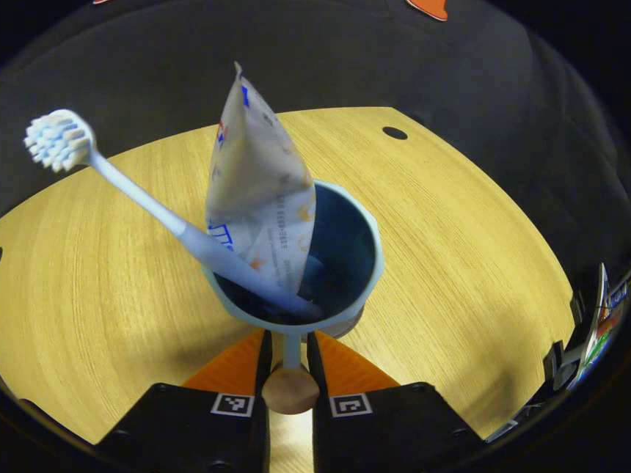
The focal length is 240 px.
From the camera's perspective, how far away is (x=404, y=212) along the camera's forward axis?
285 mm

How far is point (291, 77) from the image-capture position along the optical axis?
0.31 m

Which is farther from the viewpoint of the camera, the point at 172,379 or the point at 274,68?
the point at 274,68

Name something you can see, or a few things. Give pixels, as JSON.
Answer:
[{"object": "cup", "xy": [353, 250]}]

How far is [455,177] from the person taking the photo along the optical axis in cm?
36.3

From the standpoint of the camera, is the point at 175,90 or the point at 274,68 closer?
the point at 175,90

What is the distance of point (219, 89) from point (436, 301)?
44.0 centimetres

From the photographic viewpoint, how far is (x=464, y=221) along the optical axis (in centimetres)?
29.9

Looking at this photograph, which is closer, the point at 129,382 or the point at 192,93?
the point at 129,382

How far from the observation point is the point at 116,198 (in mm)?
229

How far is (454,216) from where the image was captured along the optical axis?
301 mm

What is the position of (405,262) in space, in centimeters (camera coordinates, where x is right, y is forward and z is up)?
(9.9, 24.3, -3.2)

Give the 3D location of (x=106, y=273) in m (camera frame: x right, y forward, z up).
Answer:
(-0.220, 0.172, -0.047)

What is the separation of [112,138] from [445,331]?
55.5 cm

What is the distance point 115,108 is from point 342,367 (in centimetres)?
43.3

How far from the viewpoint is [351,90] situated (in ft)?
1.27

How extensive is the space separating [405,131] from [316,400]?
0.52 m

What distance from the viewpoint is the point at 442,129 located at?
64.3cm
